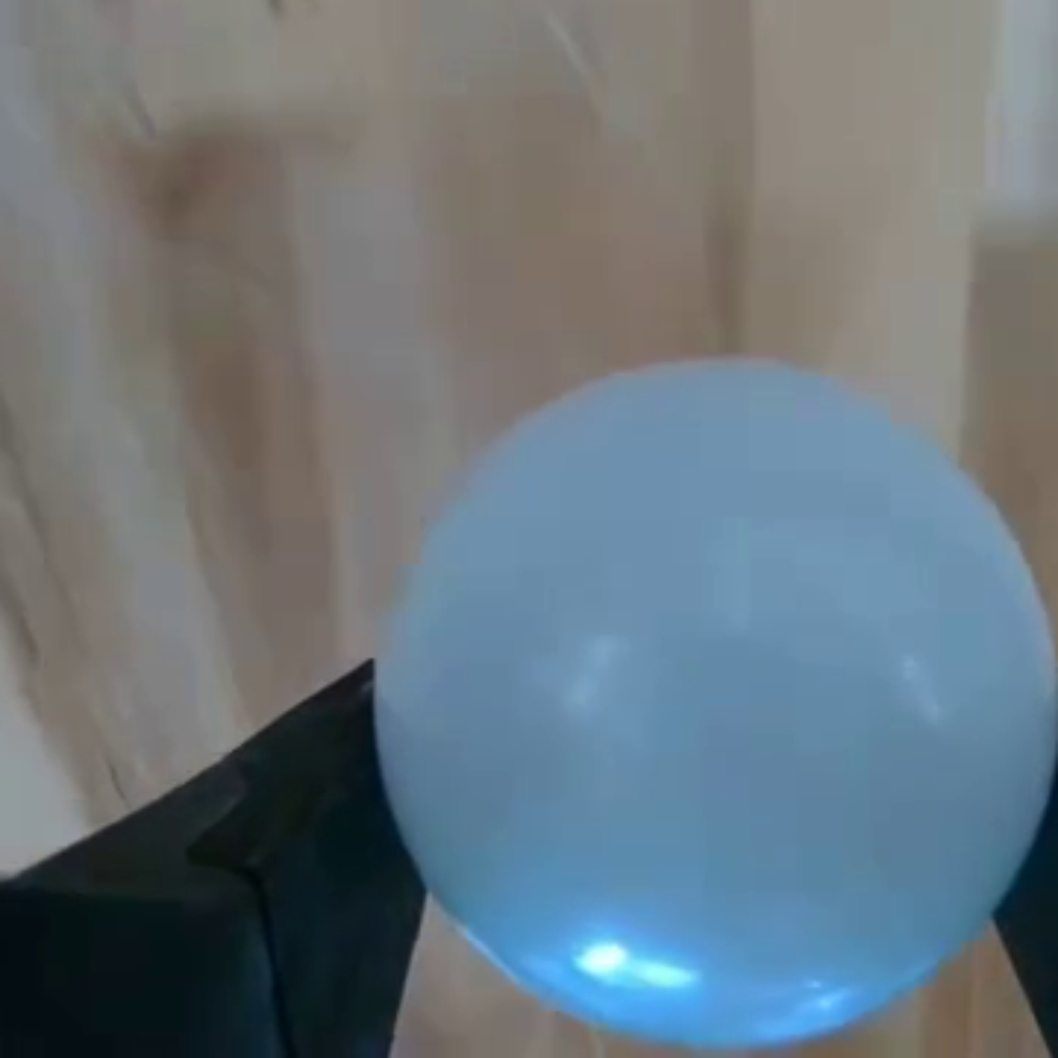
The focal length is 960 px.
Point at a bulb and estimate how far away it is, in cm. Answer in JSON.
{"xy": [715, 703], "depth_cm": 7.3}
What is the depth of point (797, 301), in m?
0.156
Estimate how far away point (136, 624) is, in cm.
16.2
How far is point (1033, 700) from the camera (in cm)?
7.6
